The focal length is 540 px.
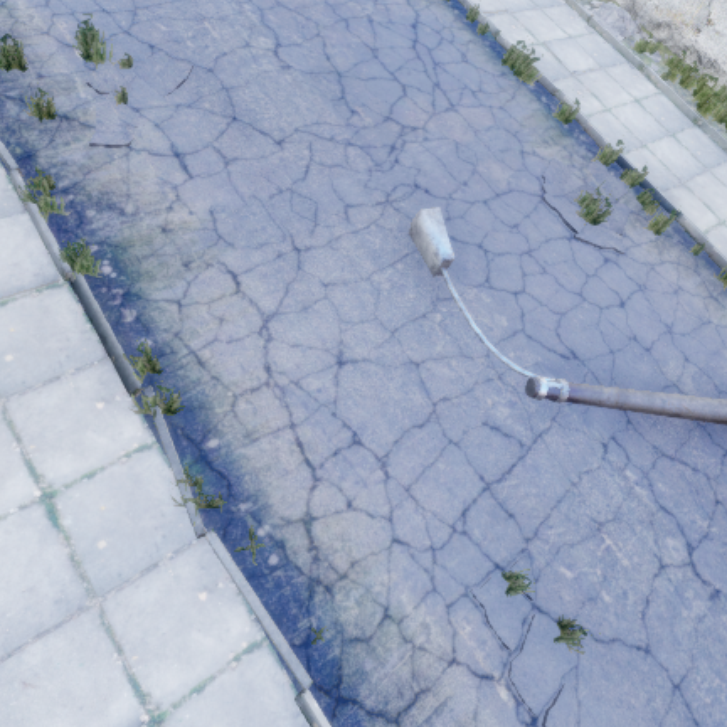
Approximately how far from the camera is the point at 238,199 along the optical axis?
6717 mm

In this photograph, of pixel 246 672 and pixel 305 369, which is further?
pixel 305 369

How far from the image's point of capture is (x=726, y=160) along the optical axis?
10.7 metres

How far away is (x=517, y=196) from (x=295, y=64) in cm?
400

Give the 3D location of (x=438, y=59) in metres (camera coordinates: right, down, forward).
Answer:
(1.32, -5.39, 9.52)

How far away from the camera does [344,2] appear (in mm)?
9527

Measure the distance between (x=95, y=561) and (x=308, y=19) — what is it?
8789 millimetres

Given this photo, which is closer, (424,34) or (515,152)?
(515,152)

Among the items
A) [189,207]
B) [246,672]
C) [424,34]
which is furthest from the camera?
[424,34]

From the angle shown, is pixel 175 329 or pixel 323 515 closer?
pixel 323 515

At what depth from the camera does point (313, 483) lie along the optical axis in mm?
5307

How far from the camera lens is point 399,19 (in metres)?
9.78

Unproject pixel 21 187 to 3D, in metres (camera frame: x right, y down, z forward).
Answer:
(-3.52, -1.81, 5.46)

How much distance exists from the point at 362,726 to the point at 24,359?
4.45m

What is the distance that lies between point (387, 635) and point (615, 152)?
27.5 ft

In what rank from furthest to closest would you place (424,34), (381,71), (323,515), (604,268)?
(424,34) → (381,71) → (604,268) → (323,515)

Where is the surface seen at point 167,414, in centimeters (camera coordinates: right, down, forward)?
(-191, 50, 521)

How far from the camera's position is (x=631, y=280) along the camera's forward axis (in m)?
8.18

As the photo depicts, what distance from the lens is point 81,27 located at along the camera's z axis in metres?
6.93

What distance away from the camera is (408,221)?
740cm

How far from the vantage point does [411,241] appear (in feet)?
23.7

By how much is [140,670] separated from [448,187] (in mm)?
6945

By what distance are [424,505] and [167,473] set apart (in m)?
2.54
